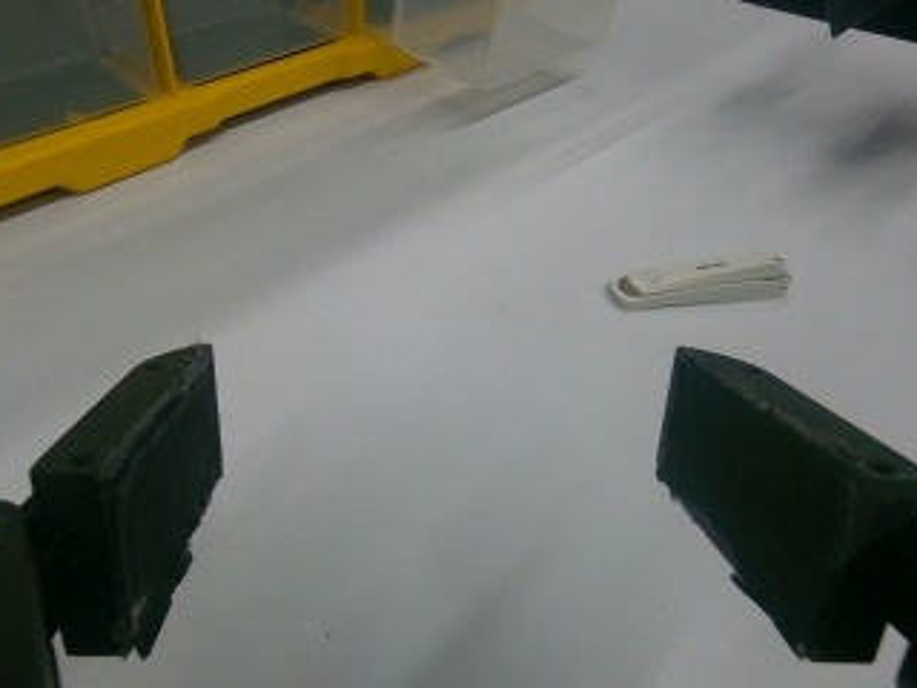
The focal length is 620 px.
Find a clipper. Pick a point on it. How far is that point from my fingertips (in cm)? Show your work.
Where the fingertips would meet: pixel (443, 379), depth ≈ 11.2 cm
Clipper: pixel (700, 282), depth ≈ 24.0 cm
Ahead = object depth − fingertip depth = 24.0 − 11.2 = 12.8 cm
Right of the fingertips ≈ 11.3 cm
Down from the fingertips ≈ -3.0 cm
Straight-line distance = √(ahead² + right² + down²) = √(12.8² + 11.3² + (-3.0)²) = 17.3 cm
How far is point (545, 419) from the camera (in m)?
0.204
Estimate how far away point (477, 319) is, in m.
0.236
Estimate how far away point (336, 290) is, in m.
0.244
